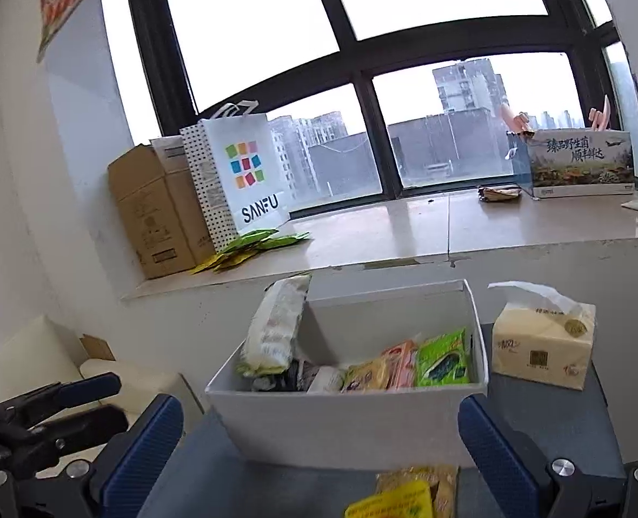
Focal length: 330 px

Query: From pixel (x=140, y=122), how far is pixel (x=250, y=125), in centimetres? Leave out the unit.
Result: 46.9
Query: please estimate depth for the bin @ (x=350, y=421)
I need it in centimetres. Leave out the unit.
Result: 28.1
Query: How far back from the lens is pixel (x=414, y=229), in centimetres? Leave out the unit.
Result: 65.7
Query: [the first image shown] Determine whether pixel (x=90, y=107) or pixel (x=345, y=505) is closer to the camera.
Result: pixel (x=345, y=505)
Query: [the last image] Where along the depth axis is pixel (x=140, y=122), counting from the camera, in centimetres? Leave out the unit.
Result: 107.0
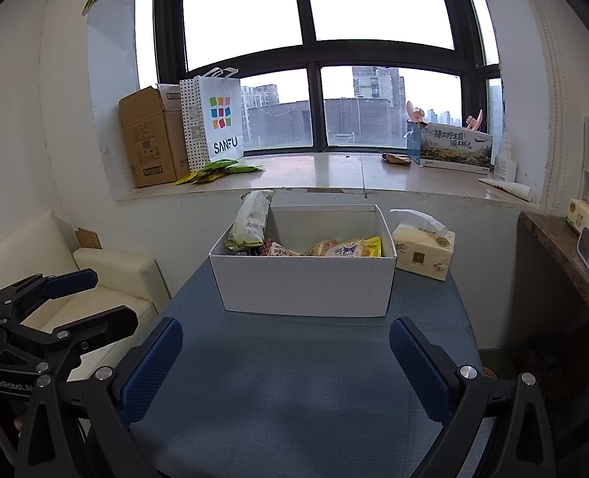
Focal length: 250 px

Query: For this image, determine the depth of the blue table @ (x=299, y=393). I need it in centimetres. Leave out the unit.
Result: 28.6
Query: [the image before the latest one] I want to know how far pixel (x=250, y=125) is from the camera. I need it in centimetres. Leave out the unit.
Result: 101.3
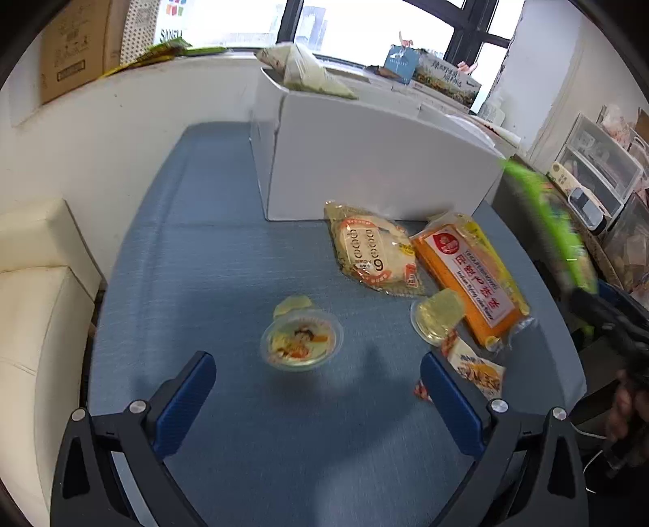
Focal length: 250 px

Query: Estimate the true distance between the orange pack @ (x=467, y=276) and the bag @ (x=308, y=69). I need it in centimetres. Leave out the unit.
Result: 24.4
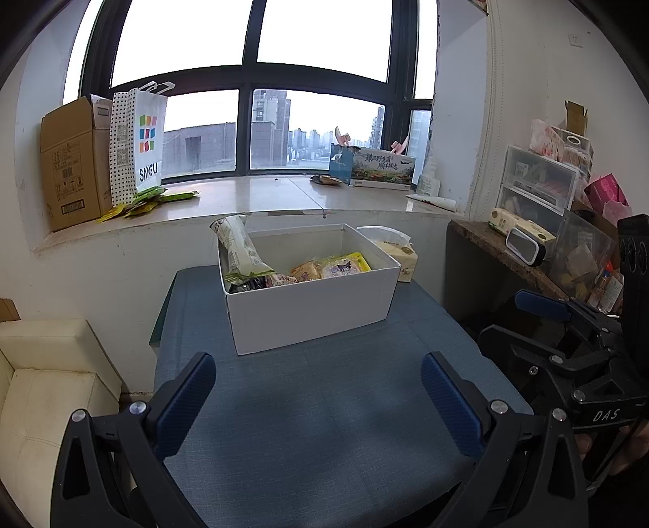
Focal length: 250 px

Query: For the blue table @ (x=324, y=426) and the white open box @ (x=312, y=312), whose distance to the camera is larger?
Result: white open box
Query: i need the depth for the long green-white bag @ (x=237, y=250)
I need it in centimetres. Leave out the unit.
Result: 36.8
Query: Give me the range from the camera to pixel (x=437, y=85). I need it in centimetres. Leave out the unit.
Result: 71.7
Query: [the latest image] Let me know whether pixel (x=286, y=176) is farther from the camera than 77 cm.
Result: yes
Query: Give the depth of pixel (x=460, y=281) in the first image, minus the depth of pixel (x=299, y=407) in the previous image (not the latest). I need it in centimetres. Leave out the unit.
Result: 27.8
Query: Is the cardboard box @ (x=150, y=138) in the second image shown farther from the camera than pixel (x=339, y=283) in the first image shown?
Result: yes
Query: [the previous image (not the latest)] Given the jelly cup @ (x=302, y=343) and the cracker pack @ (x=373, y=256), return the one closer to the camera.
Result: jelly cup
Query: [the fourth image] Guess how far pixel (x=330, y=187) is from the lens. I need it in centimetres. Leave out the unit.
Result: 86.1
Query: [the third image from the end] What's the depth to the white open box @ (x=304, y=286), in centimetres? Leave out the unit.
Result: 38.0
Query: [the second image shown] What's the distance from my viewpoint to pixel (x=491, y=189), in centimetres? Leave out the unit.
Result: 56.9
